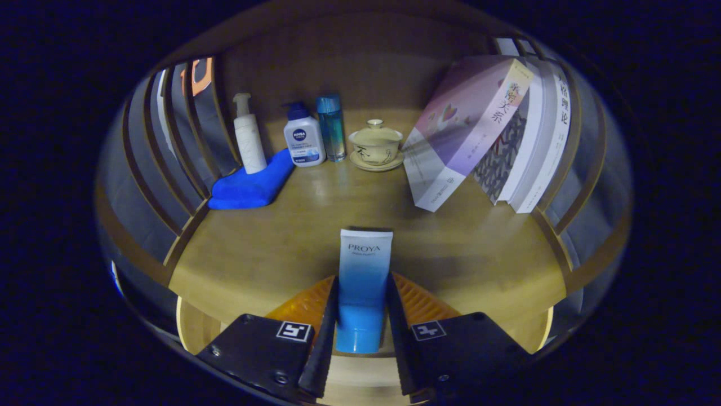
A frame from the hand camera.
Question: Out of the surface at (248, 277) and the surface at (379, 306), which is closer in?
Answer: The surface at (379, 306) is nearer.

Question: Can you estimate how far the surface at (475, 93) is from the surface at (248, 277) (centimetres)?
Answer: ~31.4 centimeters

Question: How much further from the lens than the surface at (475, 93) is the surface at (491, 169) (centimetres)?
Answer: That's about 8.2 centimeters.

Question: How far away from the viewer does the surface at (412, 172) sit (centimetres)?
Answer: The depth is 23.0 centimeters.

Question: If I'm looking through this camera, how far away is the surface at (257, 129) (centimetres)?
Answer: Maybe 26.8 centimeters.

Question: Depth reading at the surface at (236, 226) (centimetres)?
Answer: Close to 19.8 centimeters.

Question: What distance separates the surface at (379, 306) from the surface at (412, 172) (centimetres)?
Answer: Straight line: 18.5 centimeters.

